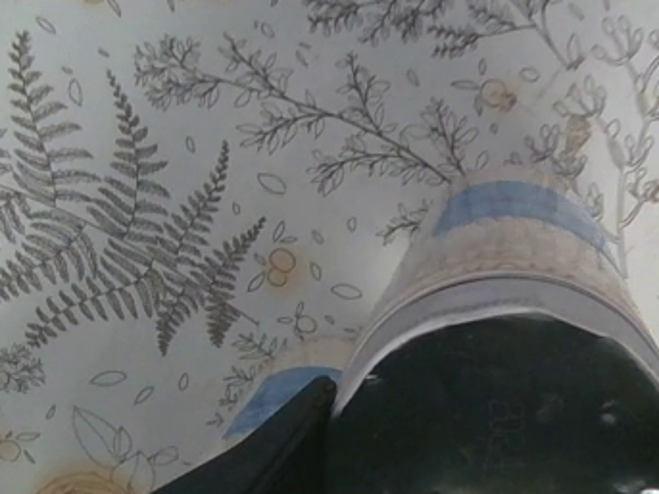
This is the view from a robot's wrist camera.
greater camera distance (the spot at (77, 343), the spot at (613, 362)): the spot at (77, 343)
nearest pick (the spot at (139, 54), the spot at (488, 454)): the spot at (488, 454)
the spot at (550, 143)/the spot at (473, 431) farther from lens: the spot at (550, 143)
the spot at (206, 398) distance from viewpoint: 31.4 cm
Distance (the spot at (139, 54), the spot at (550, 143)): 14.0 cm
